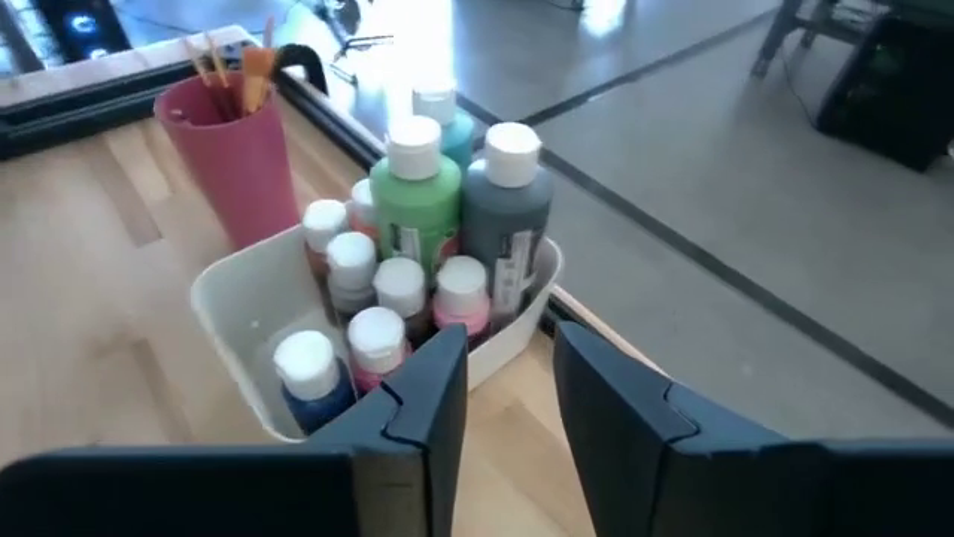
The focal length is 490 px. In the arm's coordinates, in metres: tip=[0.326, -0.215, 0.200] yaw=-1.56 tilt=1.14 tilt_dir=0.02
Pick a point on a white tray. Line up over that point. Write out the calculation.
White tray: pixel (239, 321)
Where the gripper would land: below the image
Gap right in the image ≈ -0.167 m
Gap up in the image ≈ 0.133 m
Image right, in the arm's axes = (cos(yaw), sin(yaw)) = (cos(-1.56), sin(-1.56)) = (0.011, -1.000)
Image up, in the arm's axes = (-sin(yaw), cos(yaw)) = (1.000, 0.011)
Move = gap right × image right + gap up × image up = -0.167 × (0.011, -1.000) + 0.133 × (1.000, 0.011) = (0.131, 0.168) m
Target = tip + move = (0.326, -0.215) + (0.131, 0.168) = (0.457, -0.047) m
Distance to move = √(0.131² + 0.168²) = 0.213 m
Lined up before the move (within 0.02 m)? 0.213 ≥ 0.02, so no
